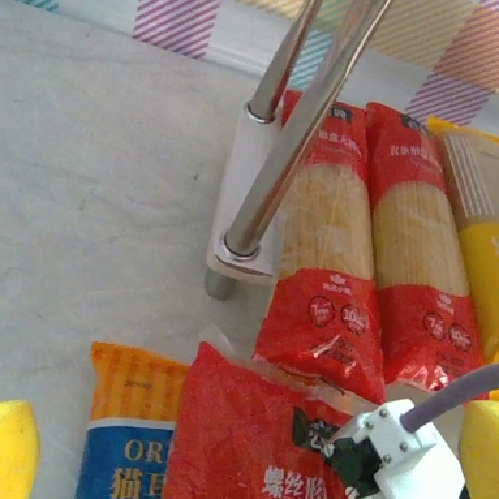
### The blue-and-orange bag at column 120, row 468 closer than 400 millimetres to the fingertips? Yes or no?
yes

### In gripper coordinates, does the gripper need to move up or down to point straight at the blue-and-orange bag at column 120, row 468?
It's down in the gripper's frame.

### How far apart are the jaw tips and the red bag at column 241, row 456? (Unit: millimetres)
Around 195 millimetres, I'd say.

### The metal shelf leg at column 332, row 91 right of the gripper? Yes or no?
yes

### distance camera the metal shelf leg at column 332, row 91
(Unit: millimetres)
I'd say 250 millimetres.

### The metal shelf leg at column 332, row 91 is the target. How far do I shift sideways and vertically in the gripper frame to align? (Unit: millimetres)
Shift 43 millimetres right and 26 millimetres up.

